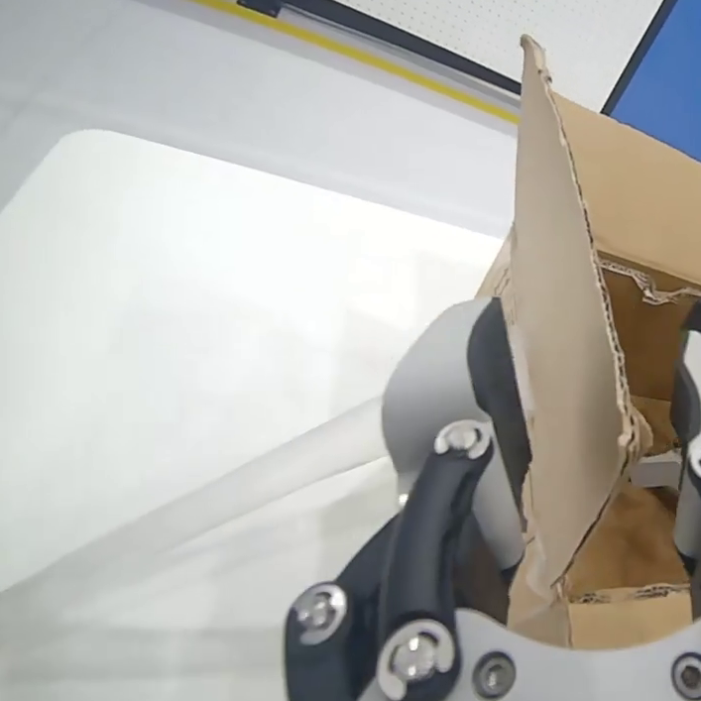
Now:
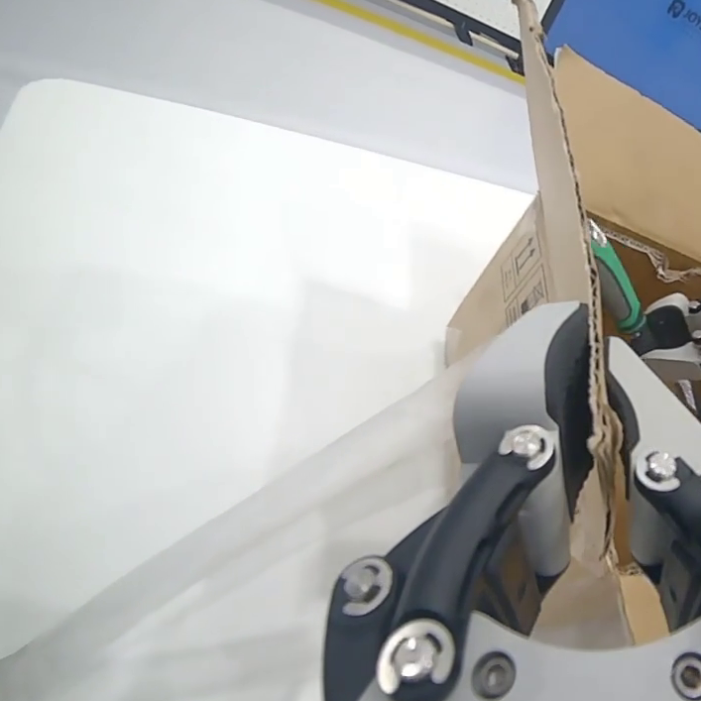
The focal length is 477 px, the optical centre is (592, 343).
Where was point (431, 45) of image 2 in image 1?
[504, 117]
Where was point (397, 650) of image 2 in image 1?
on the gripper
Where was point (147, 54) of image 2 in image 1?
[246, 119]
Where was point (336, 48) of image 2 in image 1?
[416, 119]
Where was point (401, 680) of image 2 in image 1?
on the gripper
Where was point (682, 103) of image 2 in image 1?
out of view
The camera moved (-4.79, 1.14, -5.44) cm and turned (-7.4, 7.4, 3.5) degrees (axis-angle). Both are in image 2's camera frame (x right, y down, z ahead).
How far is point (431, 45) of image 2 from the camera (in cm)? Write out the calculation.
Same point in image 1: (504, 117)
Lens distortion: too large to triangulate
Estimated depth: about 199.4 cm
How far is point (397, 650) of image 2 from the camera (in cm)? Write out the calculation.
Same point in image 1: it moves with the camera, so can't triangulate
Estimated depth: about 6.1 cm
